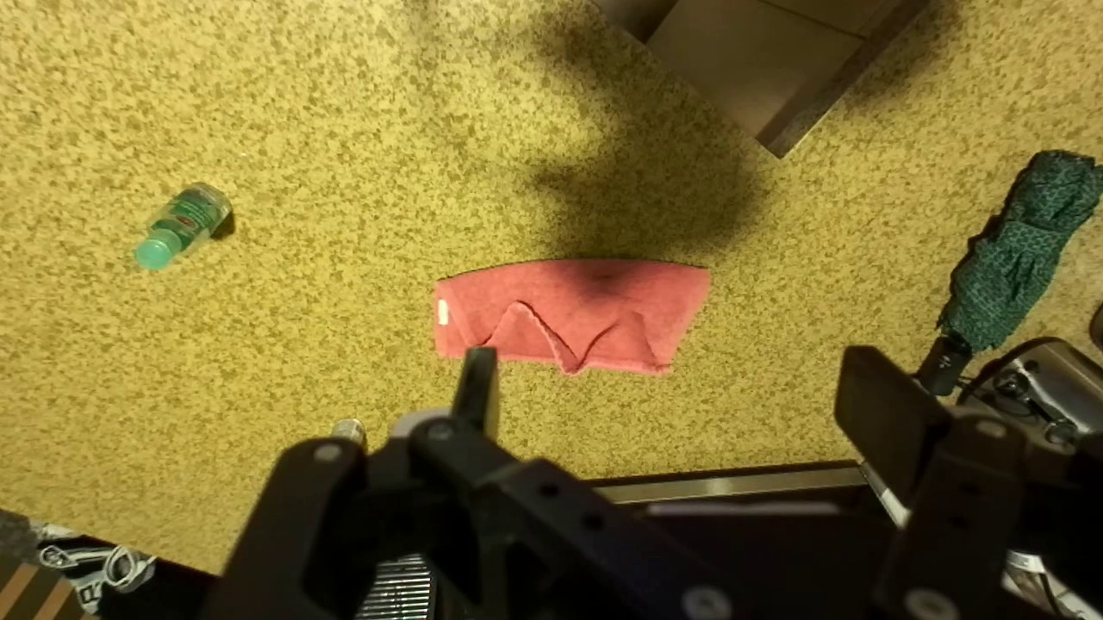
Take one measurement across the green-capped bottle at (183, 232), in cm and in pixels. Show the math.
Real span ≈ 4.4 cm
Edges: (162, 209), (196, 246)
Span in pixels = √((196 − 162)² + (246 − 209)²) = 50 px
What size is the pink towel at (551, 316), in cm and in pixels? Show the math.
Real span ≈ 26.0 cm
Edges: (437, 316), (693, 316)
Span in pixels = 693 − 437 = 256 px
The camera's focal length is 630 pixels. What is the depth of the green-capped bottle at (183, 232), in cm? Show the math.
Distance = focal length × real span ÷ span in pixels = 630 × 4.4 ÷ 50 = 55.4 cm
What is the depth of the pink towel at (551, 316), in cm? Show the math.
Distance = focal length × real span ÷ span in pixels = 630 × 26.0 ÷ 256 = 64.0 cm
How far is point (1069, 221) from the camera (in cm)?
58.7
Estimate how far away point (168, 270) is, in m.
0.60
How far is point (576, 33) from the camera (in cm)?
51.5
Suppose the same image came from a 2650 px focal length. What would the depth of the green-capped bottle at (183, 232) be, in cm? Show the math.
Distance = focal length × real span ÷ span in pixels = 2650 × 4.4 ÷ 50 = 233.2 cm
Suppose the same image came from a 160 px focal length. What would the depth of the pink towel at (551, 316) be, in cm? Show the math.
Distance = focal length × real span ÷ span in pixels = 160 × 26.0 ÷ 256 = 16.2 cm
